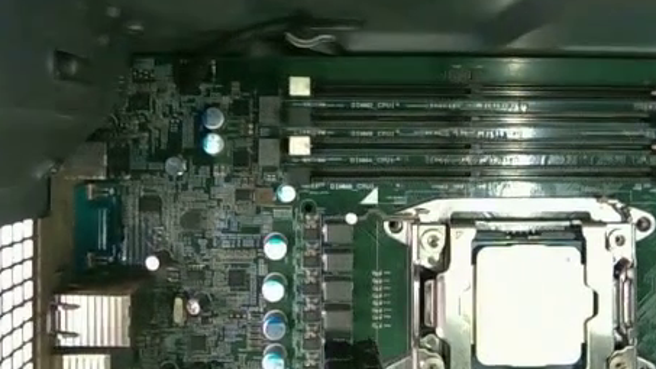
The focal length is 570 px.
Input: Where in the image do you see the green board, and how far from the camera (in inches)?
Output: (209, 249), 8.3 inches
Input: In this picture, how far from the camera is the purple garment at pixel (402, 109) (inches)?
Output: can't see any purple garment
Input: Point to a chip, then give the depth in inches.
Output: (532, 303), 8.1 inches
